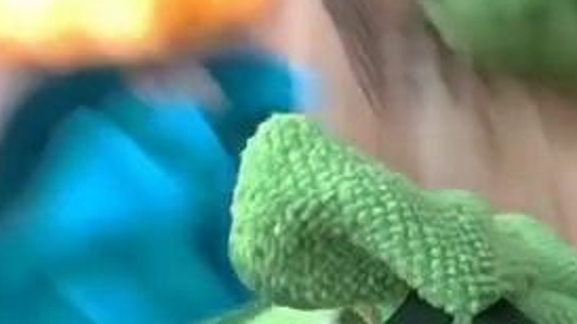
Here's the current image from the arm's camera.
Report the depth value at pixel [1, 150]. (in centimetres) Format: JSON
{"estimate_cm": 42.9}
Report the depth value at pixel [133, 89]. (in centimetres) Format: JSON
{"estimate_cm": 42.9}
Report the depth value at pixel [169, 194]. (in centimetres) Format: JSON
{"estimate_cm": 36.1}
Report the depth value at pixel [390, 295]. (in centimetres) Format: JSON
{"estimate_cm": 10.0}
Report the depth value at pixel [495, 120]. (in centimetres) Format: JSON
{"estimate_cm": 49.4}
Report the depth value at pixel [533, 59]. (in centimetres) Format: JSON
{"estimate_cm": 51.0}
